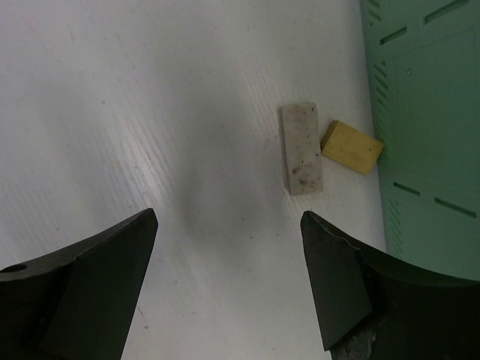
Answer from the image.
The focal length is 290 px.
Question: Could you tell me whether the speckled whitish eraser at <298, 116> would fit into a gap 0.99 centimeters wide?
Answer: no

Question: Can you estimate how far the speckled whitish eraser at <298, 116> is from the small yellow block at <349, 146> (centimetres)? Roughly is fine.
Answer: roughly 3 centimeters

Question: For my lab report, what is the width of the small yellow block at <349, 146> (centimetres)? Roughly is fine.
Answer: roughly 2 centimeters

